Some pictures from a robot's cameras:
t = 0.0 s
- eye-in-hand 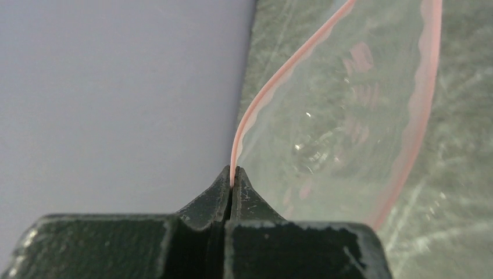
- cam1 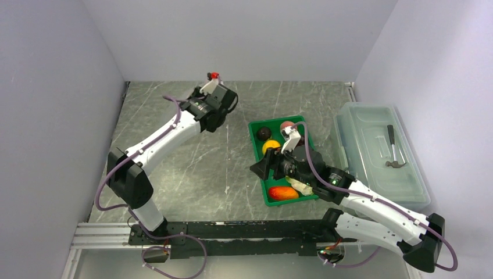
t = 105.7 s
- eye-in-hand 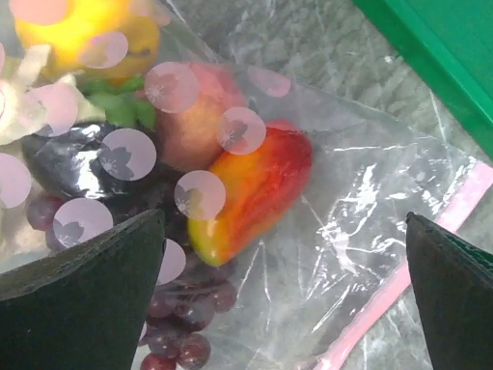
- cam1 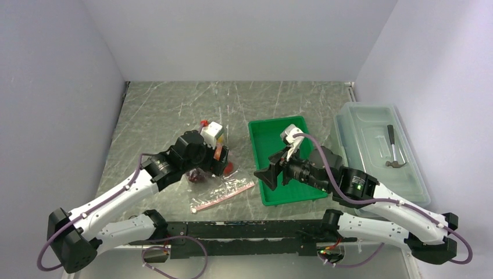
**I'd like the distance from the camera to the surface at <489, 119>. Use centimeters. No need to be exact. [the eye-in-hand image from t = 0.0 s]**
26 cm.

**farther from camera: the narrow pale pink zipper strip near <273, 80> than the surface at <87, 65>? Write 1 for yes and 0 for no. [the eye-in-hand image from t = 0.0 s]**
1

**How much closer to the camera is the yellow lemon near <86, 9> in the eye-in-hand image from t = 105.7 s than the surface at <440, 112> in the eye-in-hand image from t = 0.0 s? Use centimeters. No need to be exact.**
7 cm.

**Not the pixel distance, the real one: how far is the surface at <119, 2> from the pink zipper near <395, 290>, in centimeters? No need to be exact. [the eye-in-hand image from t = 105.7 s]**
25 cm.

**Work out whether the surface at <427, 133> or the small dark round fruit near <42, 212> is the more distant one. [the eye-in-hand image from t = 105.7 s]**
The surface at <427, 133>.

